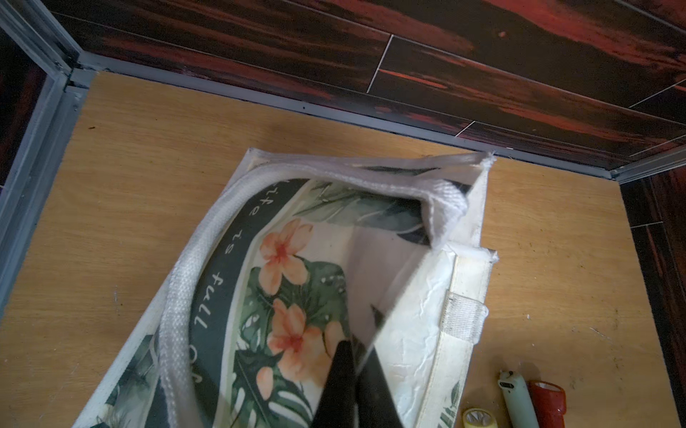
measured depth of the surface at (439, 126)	49.4 centimeters.
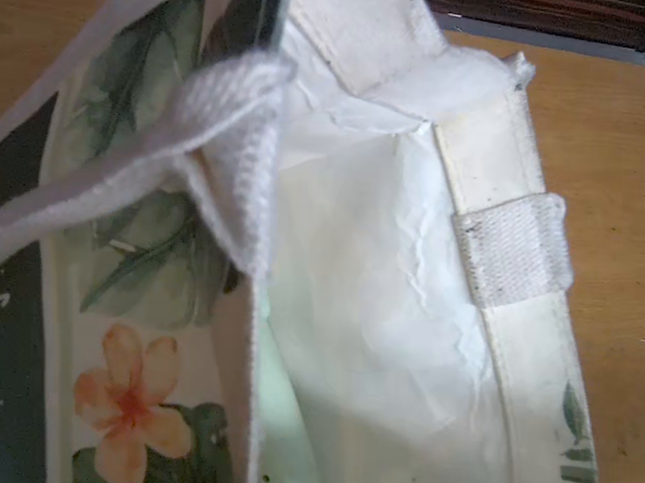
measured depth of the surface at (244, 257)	8.4 centimeters.
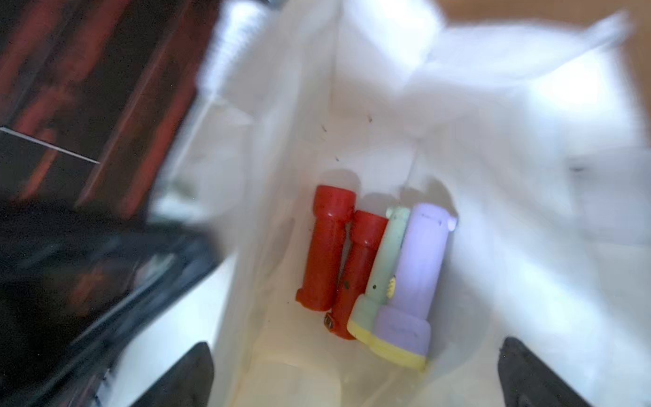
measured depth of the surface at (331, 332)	32.9 centimeters.
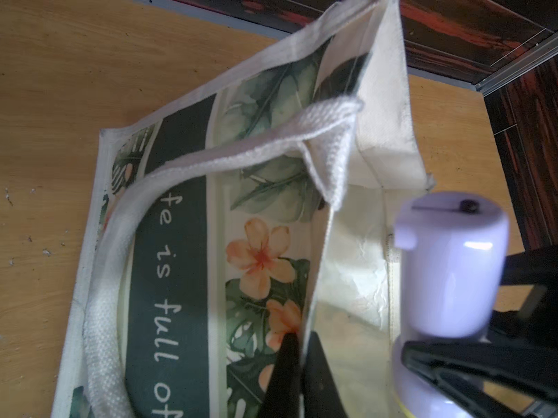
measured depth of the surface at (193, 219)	13.4 centimeters.
